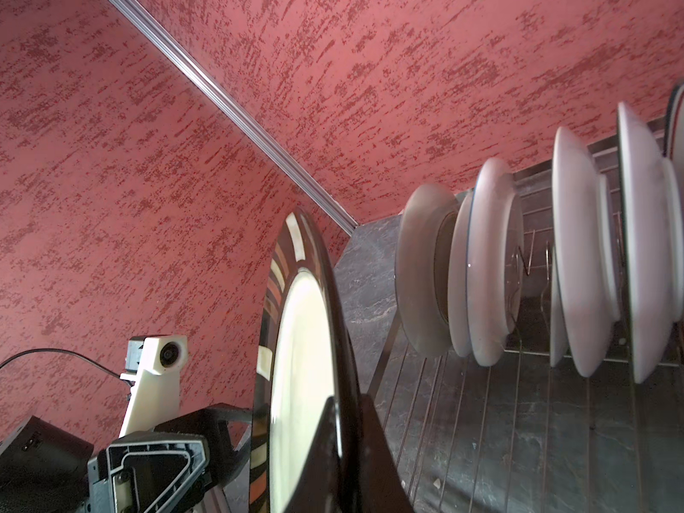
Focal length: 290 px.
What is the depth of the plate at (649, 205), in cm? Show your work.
Real span: about 13.6 cm
Opposite edges: (644, 123), (661, 358)
Span in the image = sqrt((661 - 644)^2 + (358 - 123)^2) = 236 px
Depth = focal length * real span / span in the image = 290 * 13.6 / 236 = 16.7 cm
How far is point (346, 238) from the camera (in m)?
0.992
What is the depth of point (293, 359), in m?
0.187
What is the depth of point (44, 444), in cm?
24.4
